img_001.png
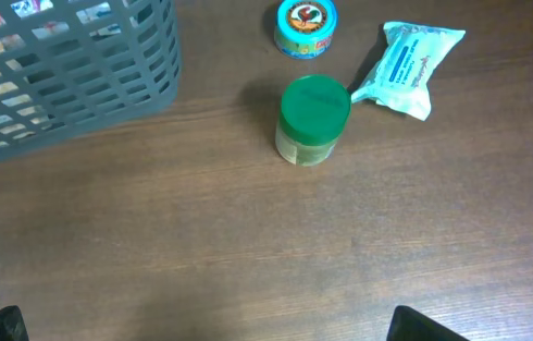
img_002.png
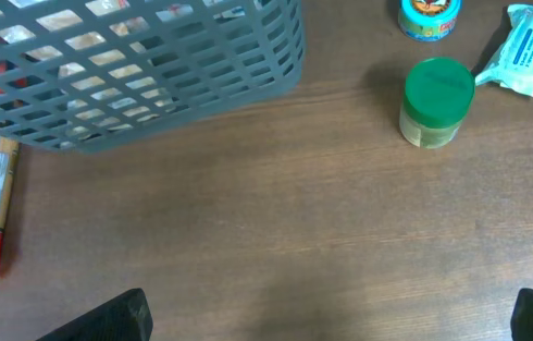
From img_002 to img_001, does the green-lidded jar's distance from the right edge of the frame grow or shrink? Grow
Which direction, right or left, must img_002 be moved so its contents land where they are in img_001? Left
